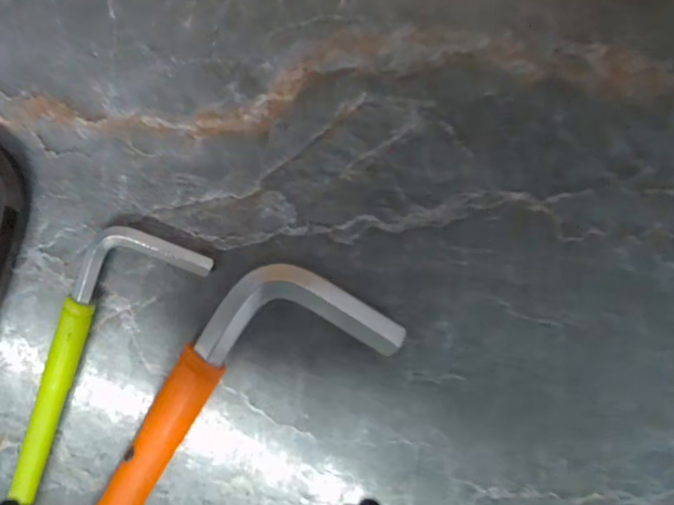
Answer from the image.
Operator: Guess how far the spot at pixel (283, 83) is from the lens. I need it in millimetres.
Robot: Depth: 135 mm.
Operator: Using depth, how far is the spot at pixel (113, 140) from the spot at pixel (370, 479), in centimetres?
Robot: Looks like 10.5 cm.
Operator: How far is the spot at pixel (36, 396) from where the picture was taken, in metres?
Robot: Estimated at 0.138 m.
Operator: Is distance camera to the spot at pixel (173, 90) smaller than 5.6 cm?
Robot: nope
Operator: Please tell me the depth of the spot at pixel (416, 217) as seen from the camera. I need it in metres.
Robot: 0.145 m, roughly.
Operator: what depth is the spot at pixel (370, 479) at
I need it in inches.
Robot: I'd say 6.0 in.
